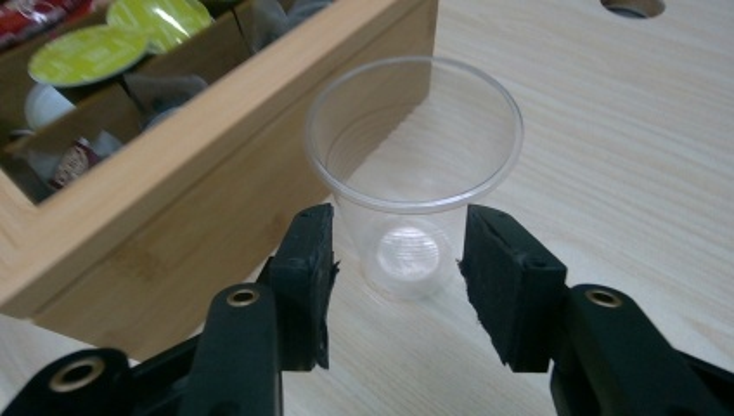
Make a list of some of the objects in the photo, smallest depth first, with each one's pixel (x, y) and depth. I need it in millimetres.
wooden box: [132, 257]; 131 mm
brown candy wrapper: [80, 156]; 147 mm
white cup: [44, 104]; 199 mm

